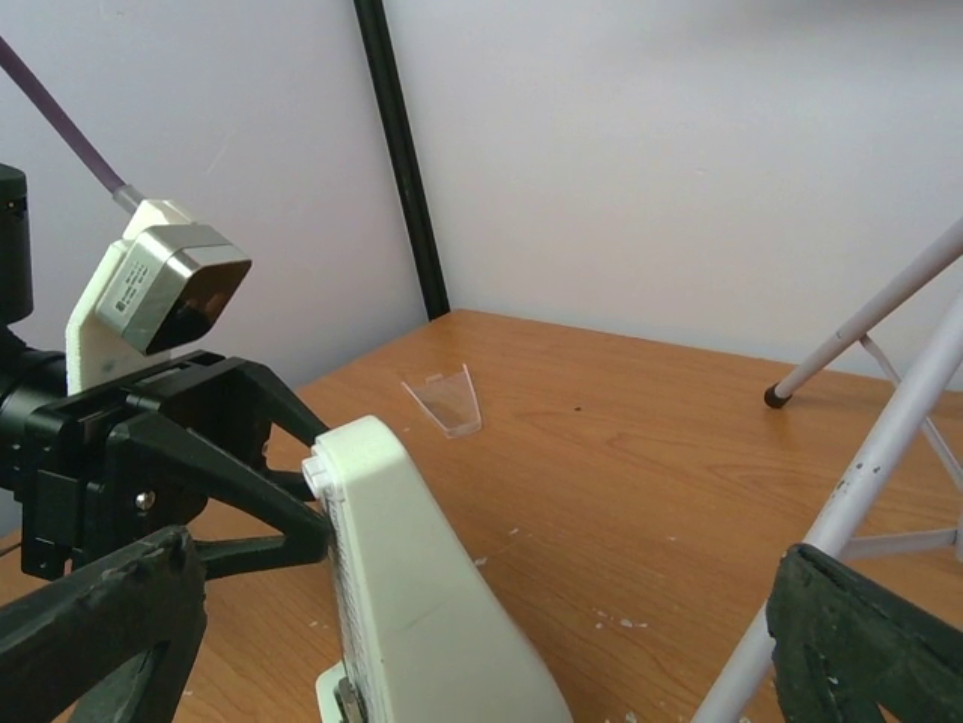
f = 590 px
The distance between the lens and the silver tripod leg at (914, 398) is 21.7cm.
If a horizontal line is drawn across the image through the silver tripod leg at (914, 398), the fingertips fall below it.
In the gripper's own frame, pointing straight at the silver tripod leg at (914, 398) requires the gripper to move down.
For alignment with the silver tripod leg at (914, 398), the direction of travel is right.
